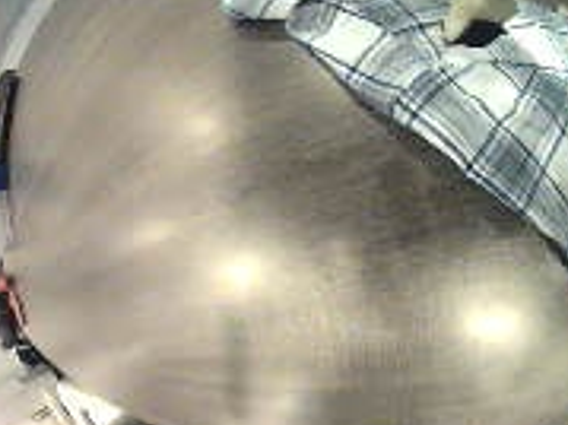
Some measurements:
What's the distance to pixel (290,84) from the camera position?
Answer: 140 millimeters
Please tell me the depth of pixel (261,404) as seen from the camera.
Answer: 146 millimeters
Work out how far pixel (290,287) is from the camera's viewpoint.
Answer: 140 millimeters
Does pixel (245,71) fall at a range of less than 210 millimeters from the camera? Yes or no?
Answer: yes
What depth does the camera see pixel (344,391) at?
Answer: 124 millimeters
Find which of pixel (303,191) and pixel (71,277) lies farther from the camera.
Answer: pixel (71,277)
